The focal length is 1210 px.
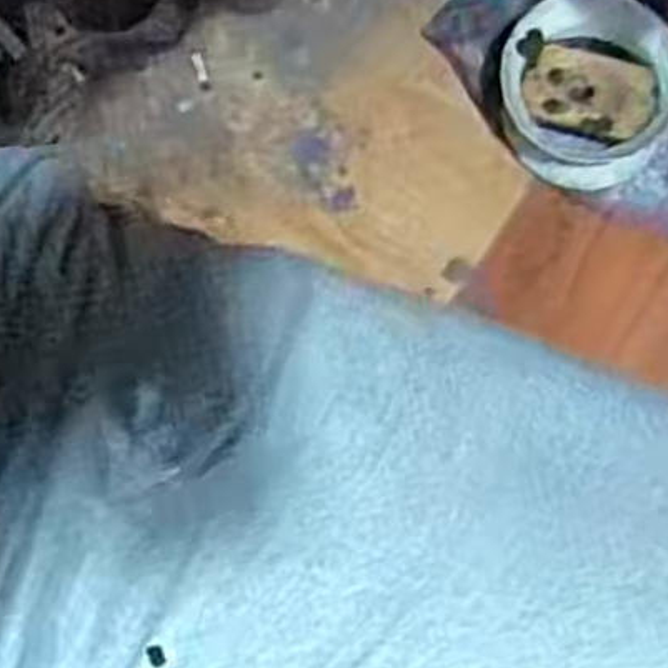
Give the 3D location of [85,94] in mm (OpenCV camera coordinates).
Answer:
(-212, -208, 1055)

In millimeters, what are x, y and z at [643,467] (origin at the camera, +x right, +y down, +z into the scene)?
(113, 49, 439)

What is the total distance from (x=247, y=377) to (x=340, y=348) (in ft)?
0.117

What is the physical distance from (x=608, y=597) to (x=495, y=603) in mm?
40

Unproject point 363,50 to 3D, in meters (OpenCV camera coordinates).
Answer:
(0.026, -0.248, 1.046)

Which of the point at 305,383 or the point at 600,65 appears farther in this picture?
the point at 600,65

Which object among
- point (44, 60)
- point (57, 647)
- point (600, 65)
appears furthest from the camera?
point (44, 60)

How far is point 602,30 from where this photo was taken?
36.66 inches

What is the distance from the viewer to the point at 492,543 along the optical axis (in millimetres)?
424

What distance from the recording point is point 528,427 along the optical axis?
17.24 inches

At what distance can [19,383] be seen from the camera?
414 mm

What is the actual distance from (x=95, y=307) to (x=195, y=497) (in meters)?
0.075

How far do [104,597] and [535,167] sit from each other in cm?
66.8

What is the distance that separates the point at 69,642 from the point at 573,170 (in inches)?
26.86

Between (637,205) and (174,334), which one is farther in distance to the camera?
(637,205)

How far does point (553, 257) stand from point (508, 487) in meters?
0.614

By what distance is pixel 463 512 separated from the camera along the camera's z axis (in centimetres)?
42.4

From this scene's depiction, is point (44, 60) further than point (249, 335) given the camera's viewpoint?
Yes

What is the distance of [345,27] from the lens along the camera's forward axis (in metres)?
1.052

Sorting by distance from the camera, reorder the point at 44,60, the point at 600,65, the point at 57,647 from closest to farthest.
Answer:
the point at 57,647 < the point at 600,65 < the point at 44,60

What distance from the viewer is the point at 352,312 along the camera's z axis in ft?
1.474

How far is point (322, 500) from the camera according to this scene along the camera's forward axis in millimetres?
422

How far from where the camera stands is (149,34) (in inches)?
41.57
